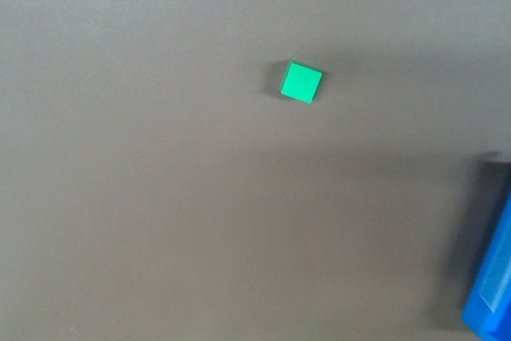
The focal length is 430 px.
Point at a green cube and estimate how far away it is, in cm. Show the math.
Pixel: (300, 83)
Edge pixels: (285, 76), (317, 88)
Span in pixels = √((317 - 285)² + (88 - 76)²) = 34 px
Physical span ≈ 3.8 cm
Distance = focal length · physical span / span in pixels = 430 · 3.8 / 34 = 48.1 cm
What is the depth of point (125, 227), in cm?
58.9
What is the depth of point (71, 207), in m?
0.580
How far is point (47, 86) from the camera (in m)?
0.511
